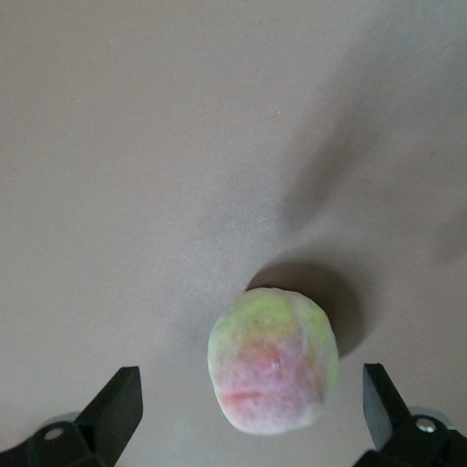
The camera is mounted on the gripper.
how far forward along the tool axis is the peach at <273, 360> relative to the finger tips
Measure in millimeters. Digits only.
13
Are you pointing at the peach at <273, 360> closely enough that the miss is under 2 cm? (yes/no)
Yes
